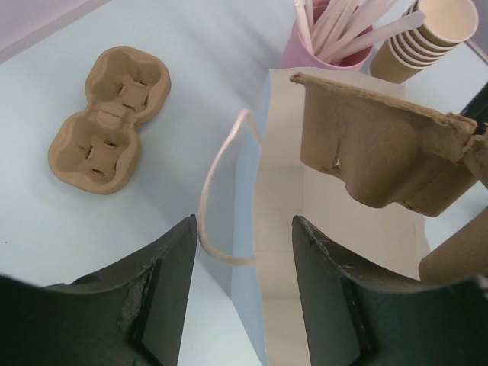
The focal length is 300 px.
How far must the jaws travel forward to reach the level of the brown pulp cup carrier at (94, 154)?
A: 0.450 m B: 0.059 m C: 0.116 m D: 0.229 m
-> D
how far do the fingers have to go forward to get to the pink cup
A: 0.295 m B: 0.418 m C: 0.593 m D: 0.841 m
-> A
The pink cup sideways from the fingers: how far?
A: right by 0.067 m B: left by 0.067 m
-> A
In this wrist-cam shot, is the brown pulp cup carrier at (94, 154) on the left or the right side of the fingers?
A: left B: right
-> A
